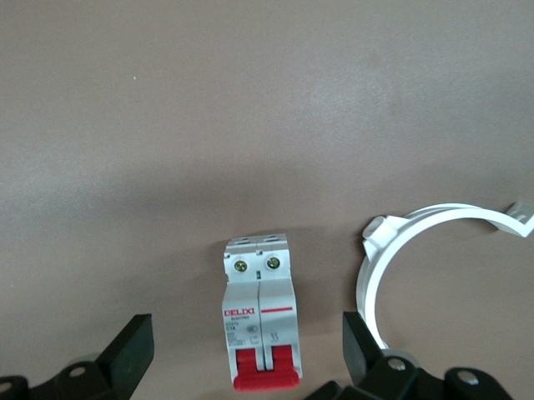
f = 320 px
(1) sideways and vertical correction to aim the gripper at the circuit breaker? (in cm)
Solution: right by 0.6, up by 1.0
